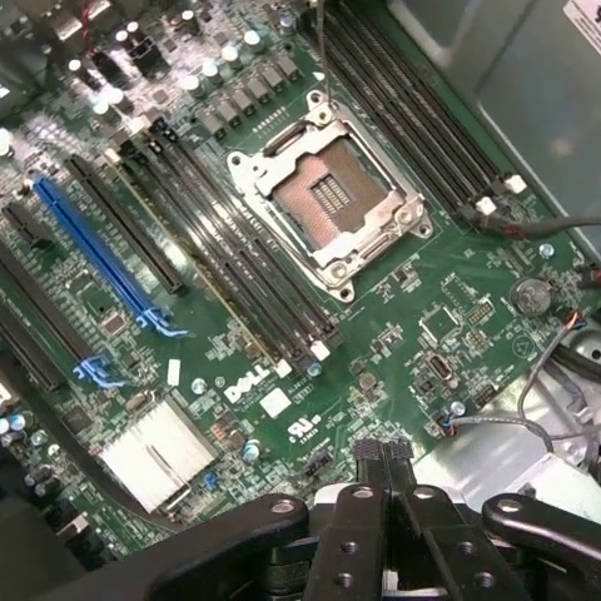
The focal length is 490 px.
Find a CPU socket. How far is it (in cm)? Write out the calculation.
Location: (322, 187)
Edges: (278, 134), (378, 254)
Apparent size = sqrt((378 - 278)^2 + (254 - 134)^2) = 156 px
Physical size: about 8.5 cm
Depth = focal length * physical size / apparent size = 490 * 8.5 / 156 = 26.7 cm
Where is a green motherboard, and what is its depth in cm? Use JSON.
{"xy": [431, 337], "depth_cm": 27.3}
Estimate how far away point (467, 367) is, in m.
0.274
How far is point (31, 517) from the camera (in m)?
0.233
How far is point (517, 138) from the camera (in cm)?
26.0
